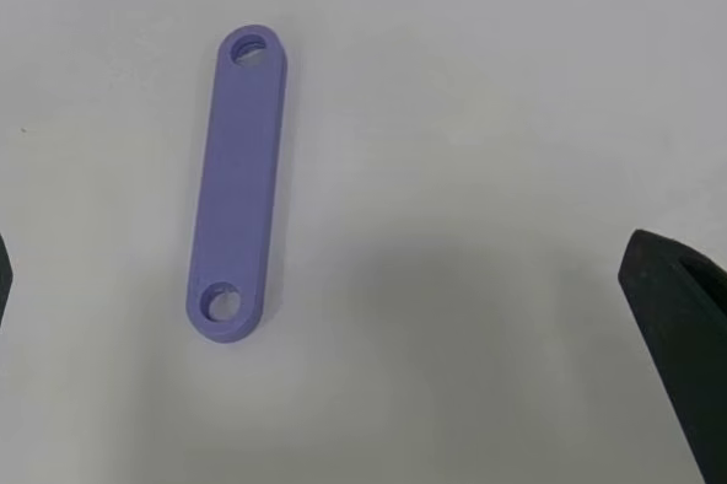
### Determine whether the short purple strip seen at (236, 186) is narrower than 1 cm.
no

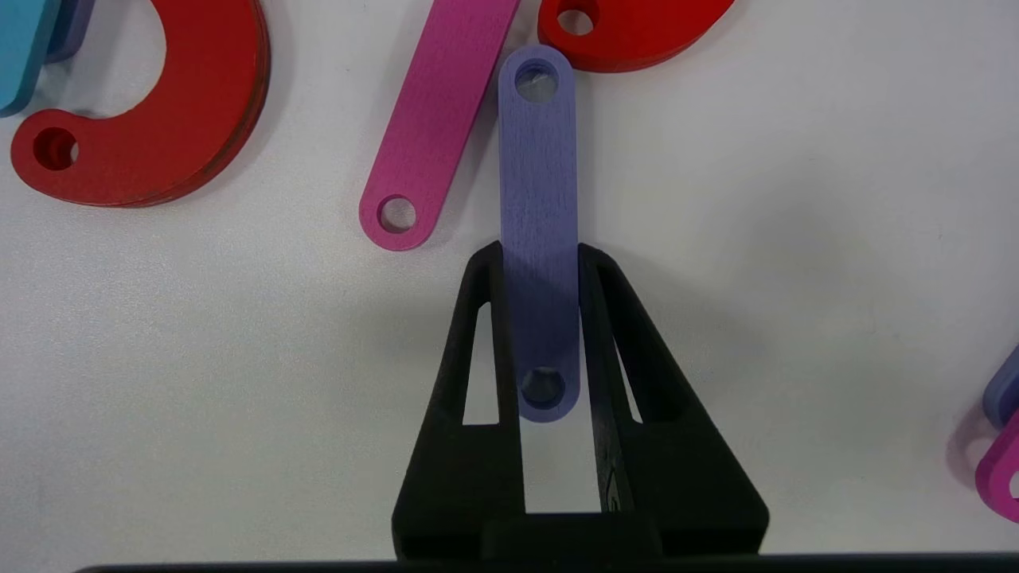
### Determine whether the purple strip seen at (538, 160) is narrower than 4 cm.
yes

